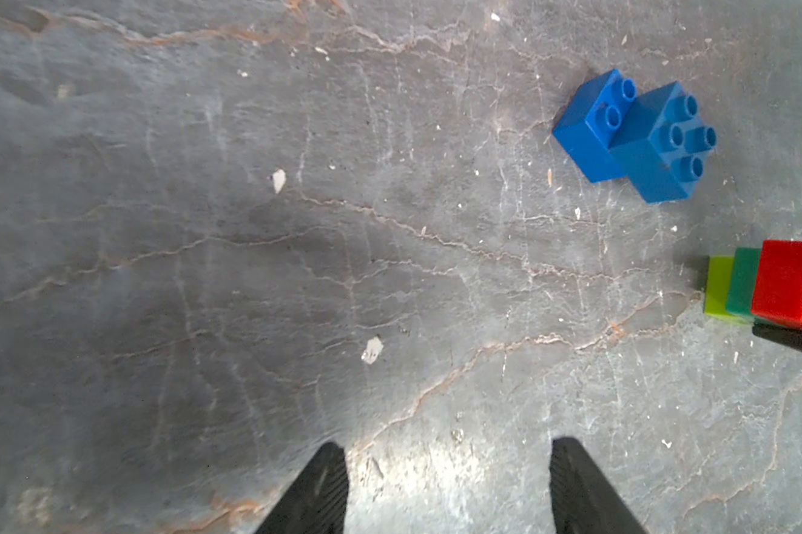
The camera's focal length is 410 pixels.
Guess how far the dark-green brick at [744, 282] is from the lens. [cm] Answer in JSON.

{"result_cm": 20.2}

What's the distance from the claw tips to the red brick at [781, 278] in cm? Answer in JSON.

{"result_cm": 17.2}

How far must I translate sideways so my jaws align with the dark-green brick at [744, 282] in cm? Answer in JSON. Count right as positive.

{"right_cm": 15.0}

